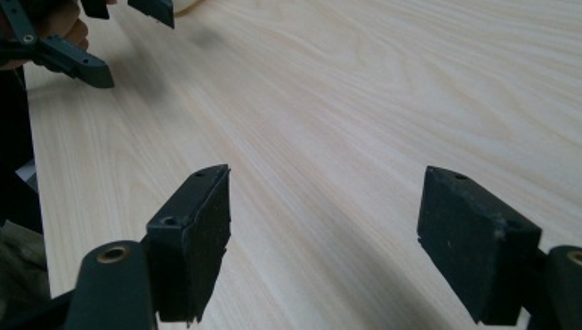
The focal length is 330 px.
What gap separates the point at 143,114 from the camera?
0.267 meters

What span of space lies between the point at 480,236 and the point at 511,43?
0.161 metres

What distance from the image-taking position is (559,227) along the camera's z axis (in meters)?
0.126

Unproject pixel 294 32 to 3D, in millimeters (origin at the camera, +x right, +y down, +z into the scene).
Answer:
(2, -105, 261)

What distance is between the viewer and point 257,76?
244 mm

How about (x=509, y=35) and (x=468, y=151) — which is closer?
(x=468, y=151)

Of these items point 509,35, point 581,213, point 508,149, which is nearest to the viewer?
point 581,213

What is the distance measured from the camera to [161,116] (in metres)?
0.257

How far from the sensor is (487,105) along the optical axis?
0.546 feet

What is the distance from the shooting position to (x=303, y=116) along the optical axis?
0.206 m

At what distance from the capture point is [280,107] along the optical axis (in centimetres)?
21.8

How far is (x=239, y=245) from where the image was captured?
17.1cm

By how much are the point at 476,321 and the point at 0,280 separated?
1.186 feet

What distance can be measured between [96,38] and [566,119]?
1.473ft

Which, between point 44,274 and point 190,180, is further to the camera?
point 44,274

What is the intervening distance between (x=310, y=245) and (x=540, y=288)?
103 mm

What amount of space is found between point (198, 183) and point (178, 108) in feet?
0.606

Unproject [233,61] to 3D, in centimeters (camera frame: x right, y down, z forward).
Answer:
(-4.7, -8.4, 26.7)

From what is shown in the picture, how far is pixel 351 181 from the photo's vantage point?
169 mm

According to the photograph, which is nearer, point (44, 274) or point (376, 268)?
point (376, 268)

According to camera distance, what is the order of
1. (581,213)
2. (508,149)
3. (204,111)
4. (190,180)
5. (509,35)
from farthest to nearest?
(204,111), (509,35), (508,149), (581,213), (190,180)

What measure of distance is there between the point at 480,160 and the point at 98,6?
0.293 meters

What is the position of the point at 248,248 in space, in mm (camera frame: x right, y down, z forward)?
(-22, 42, 168)
